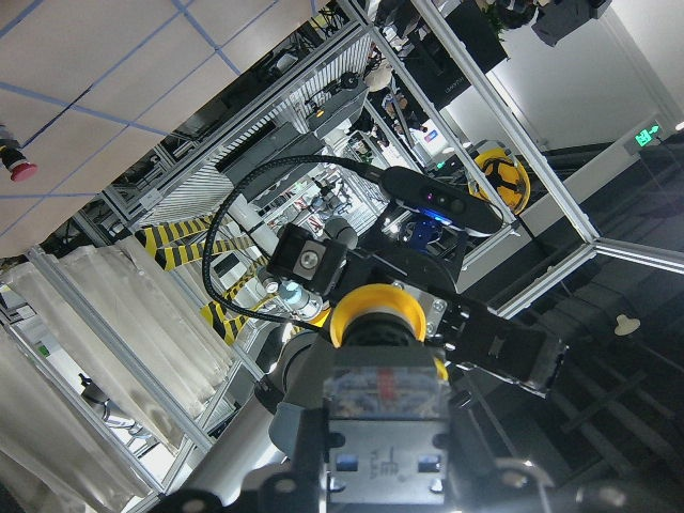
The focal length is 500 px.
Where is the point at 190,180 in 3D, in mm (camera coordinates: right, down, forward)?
(-603, -307, 1940)

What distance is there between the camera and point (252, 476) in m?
0.123

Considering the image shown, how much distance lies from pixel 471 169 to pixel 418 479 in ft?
6.020

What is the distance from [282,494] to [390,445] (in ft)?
0.120

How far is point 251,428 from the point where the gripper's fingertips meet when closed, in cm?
42.0

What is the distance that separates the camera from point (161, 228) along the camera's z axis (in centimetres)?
217.0

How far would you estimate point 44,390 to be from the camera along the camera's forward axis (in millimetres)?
2080

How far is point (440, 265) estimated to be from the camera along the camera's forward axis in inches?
12.13

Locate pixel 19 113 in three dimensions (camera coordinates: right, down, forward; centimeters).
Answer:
(-47.6, -21.2, 72.2)

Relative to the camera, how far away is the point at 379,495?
5.40 inches

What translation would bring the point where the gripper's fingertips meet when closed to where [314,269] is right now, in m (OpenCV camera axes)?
(-0.027, -0.052, 0.072)

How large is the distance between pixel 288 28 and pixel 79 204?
68.7 cm

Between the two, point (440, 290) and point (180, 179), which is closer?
point (440, 290)

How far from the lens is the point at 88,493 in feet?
6.813

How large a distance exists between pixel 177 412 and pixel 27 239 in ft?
1.887

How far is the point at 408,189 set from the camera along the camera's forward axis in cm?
33.4

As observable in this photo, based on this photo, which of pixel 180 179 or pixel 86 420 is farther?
pixel 86 420

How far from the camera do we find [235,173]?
201.3 cm

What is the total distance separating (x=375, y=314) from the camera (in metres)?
0.186

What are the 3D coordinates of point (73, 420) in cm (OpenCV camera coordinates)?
(-116.4, 69.5, 211.8)

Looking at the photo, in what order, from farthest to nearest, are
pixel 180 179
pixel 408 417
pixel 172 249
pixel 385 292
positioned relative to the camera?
pixel 172 249, pixel 180 179, pixel 385 292, pixel 408 417

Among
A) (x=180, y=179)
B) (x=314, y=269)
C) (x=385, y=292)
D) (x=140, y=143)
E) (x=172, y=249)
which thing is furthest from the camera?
(x=172, y=249)

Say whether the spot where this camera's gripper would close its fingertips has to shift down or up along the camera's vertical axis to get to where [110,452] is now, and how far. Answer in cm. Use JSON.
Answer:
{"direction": "down", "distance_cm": 78.8}

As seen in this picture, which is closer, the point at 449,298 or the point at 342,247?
the point at 342,247

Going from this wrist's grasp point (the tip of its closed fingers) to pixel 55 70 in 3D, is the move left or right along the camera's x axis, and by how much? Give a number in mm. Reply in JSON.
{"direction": "left", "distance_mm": 416}

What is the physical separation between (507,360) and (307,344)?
32.7cm

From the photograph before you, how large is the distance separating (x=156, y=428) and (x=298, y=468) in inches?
98.63
